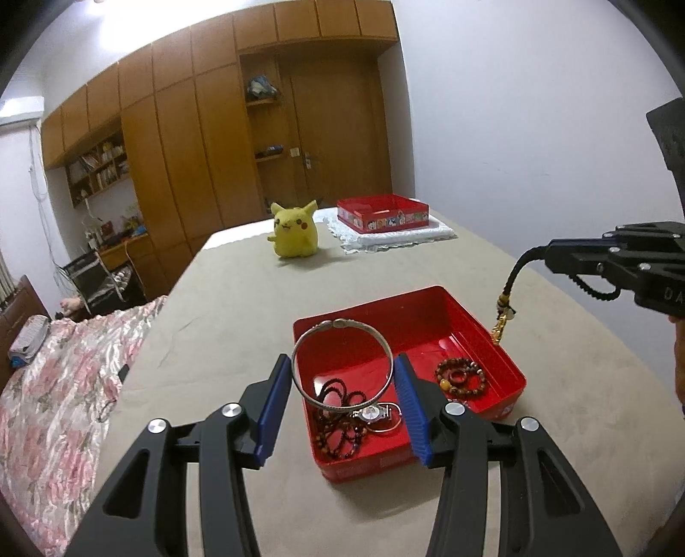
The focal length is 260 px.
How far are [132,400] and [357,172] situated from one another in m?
2.752

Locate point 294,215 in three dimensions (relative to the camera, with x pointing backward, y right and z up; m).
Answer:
(-0.665, -0.126, 0.201)

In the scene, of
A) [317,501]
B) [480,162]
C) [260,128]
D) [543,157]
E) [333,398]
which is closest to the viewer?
[317,501]

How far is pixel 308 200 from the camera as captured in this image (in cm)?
262.6

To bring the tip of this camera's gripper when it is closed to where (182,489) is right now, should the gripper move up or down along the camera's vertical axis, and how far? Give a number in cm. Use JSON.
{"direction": "down", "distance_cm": 2.4}

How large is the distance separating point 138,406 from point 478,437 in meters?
0.504

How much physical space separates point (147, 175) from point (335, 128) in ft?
6.049

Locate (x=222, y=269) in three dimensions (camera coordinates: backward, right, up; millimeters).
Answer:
(-740, -365, 68)

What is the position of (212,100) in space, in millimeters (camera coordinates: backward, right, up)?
(-1427, -995, 1460)

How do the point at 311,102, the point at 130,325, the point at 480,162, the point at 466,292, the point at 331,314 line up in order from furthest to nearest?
the point at 311,102 → the point at 480,162 → the point at 130,325 → the point at 466,292 → the point at 331,314

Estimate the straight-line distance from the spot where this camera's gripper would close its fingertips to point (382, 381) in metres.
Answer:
0.247

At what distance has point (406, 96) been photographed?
1.761 metres

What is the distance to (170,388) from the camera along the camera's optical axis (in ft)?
1.193

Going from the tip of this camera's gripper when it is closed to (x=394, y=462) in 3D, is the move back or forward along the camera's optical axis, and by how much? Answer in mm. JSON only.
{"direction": "forward", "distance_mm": 98}

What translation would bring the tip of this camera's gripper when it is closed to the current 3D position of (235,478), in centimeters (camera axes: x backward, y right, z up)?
(8.2, -2.6, -1.1)

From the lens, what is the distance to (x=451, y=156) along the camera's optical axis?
1510mm

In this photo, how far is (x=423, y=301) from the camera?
419 mm

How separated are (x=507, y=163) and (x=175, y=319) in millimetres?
1528

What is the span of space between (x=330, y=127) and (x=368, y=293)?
7.928 ft

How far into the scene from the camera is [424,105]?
1576mm

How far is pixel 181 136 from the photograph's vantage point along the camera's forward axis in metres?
1.510

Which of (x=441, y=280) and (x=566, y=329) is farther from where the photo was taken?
(x=441, y=280)

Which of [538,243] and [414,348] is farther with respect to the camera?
[538,243]

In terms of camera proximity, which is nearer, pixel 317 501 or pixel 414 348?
pixel 317 501

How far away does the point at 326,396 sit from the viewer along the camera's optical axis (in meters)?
0.342

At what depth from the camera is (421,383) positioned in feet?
0.306

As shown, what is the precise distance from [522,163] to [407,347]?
1166 millimetres
